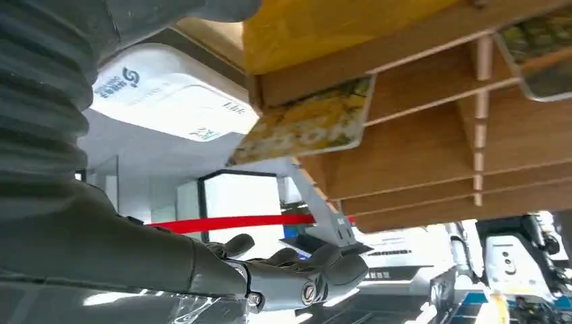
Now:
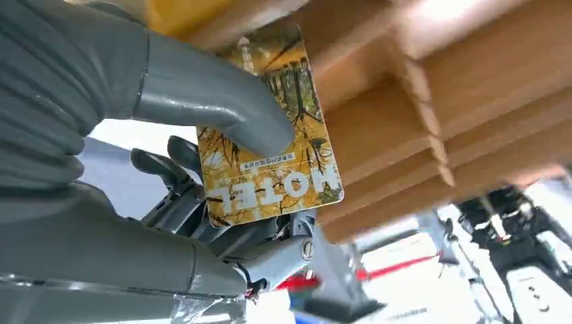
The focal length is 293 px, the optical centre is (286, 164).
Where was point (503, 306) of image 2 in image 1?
[475, 264]
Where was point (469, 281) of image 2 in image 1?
[452, 237]
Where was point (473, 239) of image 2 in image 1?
hidden
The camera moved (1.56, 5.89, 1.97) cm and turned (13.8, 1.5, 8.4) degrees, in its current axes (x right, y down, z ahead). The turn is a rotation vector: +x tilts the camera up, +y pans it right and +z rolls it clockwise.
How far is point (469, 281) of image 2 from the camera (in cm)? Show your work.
Match in image 1: (452, 237)
Lens distortion: small
With the camera's turn undone = (452, 237) rotated by (-13.8, -1.5, -8.4) degrees = (470, 289)
Disparity in y = 289 − 281 = 8 px, too small to triangulate
Depth ≈ 188.3 cm
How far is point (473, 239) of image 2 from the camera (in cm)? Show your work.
Match in image 1: hidden, so can't triangulate
Depth ≈ 188.6 cm
